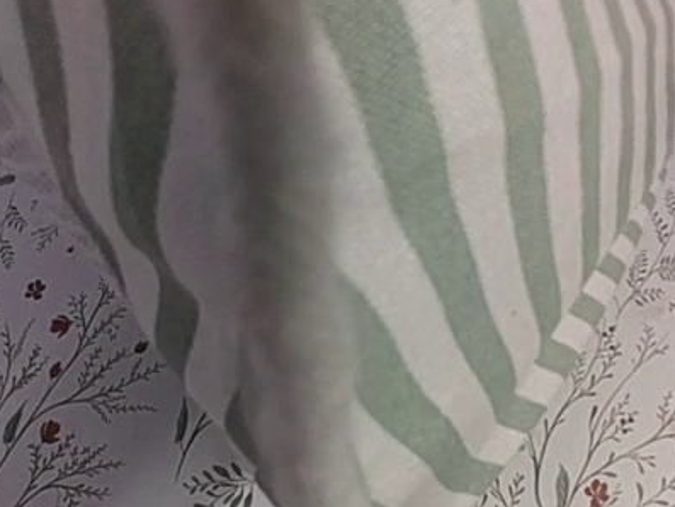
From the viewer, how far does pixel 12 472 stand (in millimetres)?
302

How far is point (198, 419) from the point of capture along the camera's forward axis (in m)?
0.321

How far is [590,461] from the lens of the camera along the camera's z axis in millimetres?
294

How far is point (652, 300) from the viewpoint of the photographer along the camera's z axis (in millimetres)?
350

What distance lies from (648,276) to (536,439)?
147mm

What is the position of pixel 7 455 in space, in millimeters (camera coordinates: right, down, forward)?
(-208, 123, 309)

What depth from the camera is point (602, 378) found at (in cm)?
32.2

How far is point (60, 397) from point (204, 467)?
0.353ft

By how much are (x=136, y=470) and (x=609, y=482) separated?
10.68 inches

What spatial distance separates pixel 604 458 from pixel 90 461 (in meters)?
0.301

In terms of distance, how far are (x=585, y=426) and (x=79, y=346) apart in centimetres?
31.9

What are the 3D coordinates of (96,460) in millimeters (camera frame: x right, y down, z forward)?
(-143, 120, 307)

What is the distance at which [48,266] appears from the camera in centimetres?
38.5

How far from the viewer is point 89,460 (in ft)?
1.009

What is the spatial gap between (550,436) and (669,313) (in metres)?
0.126

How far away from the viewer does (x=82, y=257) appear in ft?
1.273

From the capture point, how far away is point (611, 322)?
342 mm

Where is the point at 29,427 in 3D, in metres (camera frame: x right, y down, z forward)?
(-0.195, 0.107, 0.319)
